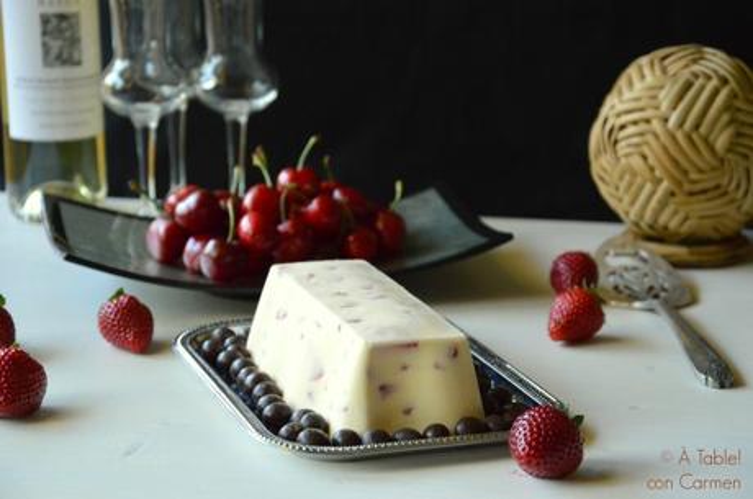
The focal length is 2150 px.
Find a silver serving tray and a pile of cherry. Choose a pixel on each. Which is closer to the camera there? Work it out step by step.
Silver serving tray: at (360, 452), depth ≈ 100.5 cm
Pile of cherry: at (274, 224), depth ≈ 128.0 cm
Comparison: 100.5 < 128.0
Closer: silver serving tray
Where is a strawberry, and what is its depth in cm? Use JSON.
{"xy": [545, 442], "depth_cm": 99.2}
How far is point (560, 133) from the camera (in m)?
1.577
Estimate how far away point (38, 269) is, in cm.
133.0
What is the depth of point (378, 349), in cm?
102.6
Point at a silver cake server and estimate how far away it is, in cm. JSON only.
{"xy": [660, 298], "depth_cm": 126.9}
